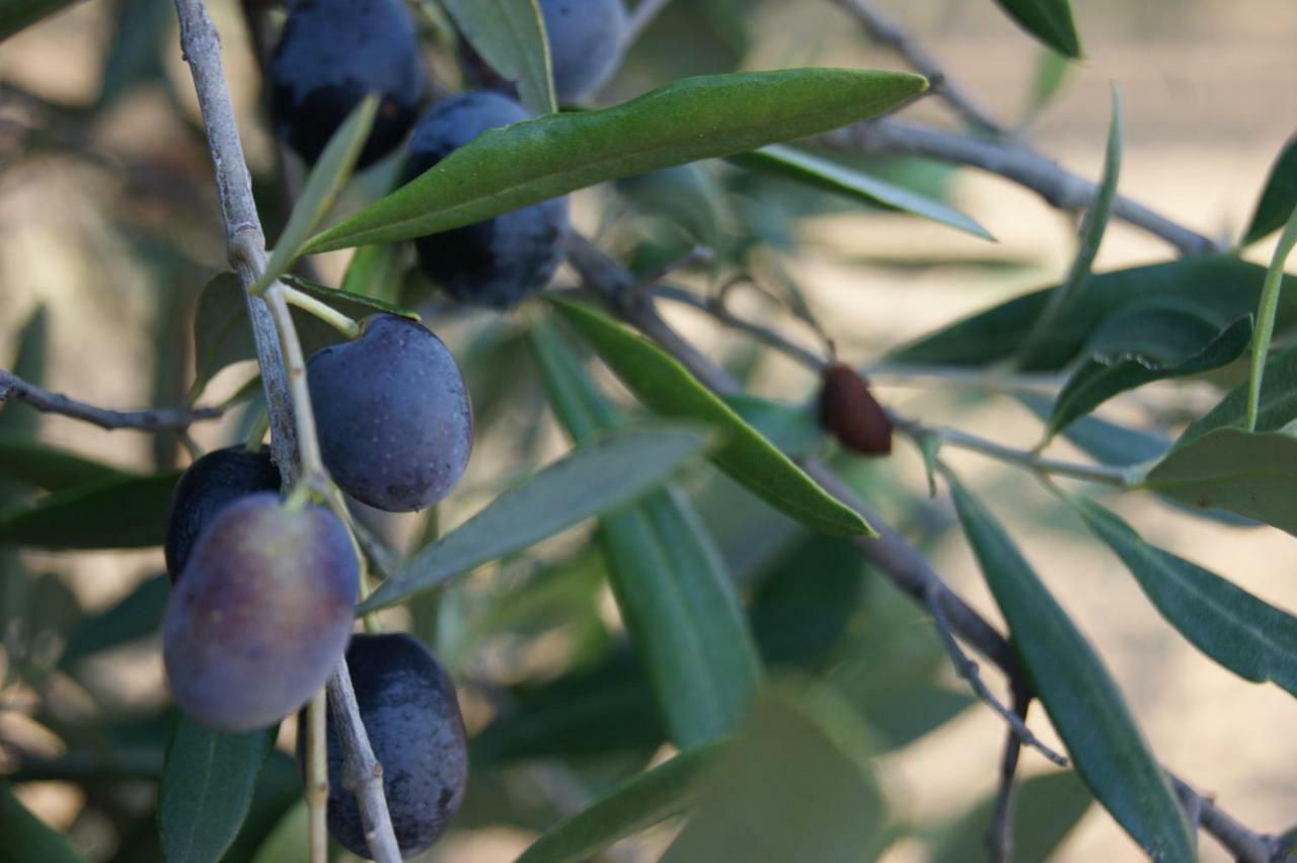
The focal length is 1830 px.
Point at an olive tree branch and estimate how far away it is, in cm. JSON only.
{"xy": [889, 541], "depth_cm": 25.0}
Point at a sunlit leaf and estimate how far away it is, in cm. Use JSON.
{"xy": [549, 504], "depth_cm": 15.3}
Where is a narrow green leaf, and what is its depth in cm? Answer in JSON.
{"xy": [623, 147], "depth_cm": 18.0}
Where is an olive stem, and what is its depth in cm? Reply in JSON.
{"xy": [322, 311], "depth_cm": 17.4}
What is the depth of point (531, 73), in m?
0.221
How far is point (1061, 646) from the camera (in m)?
0.238
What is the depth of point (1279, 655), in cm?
21.3
